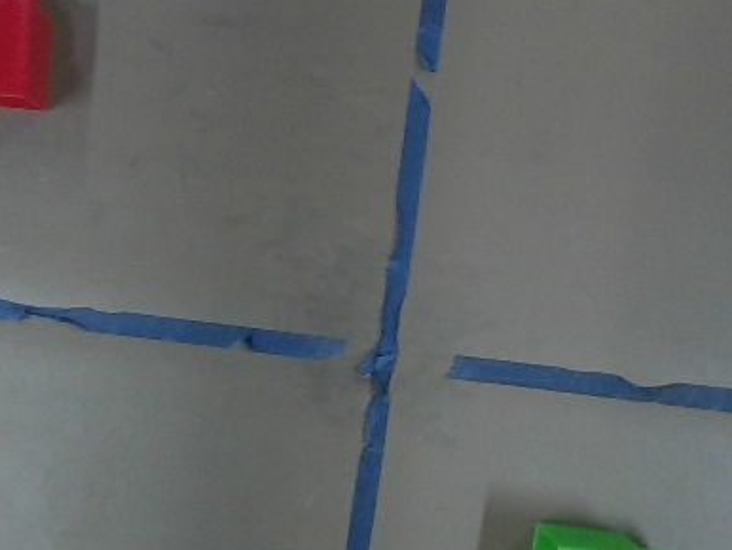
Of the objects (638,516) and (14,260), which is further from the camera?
(638,516)

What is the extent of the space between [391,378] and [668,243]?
5.07 inches

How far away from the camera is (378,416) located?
14.60 inches

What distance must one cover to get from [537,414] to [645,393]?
47 millimetres

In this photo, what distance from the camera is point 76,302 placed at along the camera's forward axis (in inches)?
14.18

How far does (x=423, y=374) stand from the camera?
14.64 inches

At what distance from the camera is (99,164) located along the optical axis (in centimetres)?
35.9

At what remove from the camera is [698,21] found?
1.234ft

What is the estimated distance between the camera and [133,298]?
0.362 m

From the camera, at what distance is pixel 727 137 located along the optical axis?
0.379 meters

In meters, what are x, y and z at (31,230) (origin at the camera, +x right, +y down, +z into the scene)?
(-0.138, -0.018, 0.358)

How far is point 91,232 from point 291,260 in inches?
3.27

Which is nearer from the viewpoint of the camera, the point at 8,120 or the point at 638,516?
the point at 8,120

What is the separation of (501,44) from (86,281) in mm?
197

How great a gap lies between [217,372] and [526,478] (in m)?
0.139

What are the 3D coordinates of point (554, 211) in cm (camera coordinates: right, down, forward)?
(7.8, -2.6, 37.4)

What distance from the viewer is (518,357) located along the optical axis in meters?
0.375

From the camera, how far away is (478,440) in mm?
374

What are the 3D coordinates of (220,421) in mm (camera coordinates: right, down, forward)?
(-61, 62, 366)

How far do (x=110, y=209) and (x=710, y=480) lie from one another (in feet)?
0.913
